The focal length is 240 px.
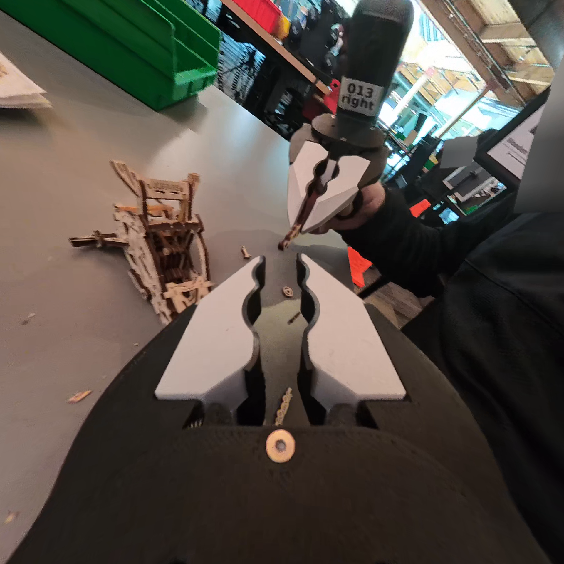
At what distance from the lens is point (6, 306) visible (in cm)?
13.2

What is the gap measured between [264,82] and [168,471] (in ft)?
5.99

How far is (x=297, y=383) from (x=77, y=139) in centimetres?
31.1

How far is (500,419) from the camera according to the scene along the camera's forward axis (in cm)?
18.9

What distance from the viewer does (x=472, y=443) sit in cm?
5.3

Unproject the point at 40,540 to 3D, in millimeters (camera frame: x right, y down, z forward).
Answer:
(-42, 45, 41)

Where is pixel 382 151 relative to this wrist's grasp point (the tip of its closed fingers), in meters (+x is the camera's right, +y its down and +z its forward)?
(0.095, -0.108, 0.073)

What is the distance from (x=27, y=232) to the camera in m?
0.16

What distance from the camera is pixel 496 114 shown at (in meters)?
4.80

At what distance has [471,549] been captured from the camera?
1.47 inches

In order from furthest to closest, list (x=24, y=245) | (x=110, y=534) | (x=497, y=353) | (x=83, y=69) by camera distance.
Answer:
(x=83, y=69)
(x=497, y=353)
(x=24, y=245)
(x=110, y=534)

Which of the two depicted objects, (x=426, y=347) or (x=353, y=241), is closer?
(x=426, y=347)

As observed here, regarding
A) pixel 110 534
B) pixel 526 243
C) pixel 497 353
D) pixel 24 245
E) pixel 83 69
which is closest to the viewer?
pixel 110 534

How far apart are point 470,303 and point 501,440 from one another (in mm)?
132

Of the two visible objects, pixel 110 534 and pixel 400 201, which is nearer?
pixel 110 534

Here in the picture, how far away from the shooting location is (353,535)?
0.04m

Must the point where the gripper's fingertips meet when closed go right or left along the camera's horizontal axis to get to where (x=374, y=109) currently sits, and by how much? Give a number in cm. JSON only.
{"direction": "right", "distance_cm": 9.0}

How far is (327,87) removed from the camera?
1371 mm

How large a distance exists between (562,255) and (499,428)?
16.8cm

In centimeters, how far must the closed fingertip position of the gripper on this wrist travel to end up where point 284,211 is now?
25.0

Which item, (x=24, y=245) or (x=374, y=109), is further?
(x=374, y=109)

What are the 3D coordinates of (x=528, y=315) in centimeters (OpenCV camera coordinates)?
(21.9, 3.0, 21.0)

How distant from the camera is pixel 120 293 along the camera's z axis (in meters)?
0.17

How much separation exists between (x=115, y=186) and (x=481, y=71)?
7.57 m

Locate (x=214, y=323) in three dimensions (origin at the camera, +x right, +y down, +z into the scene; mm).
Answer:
(-24, 15, 85)

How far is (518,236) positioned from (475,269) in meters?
0.05

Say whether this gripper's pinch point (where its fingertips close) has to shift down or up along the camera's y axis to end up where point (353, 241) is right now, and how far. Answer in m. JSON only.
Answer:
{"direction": "up", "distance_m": 0.046}
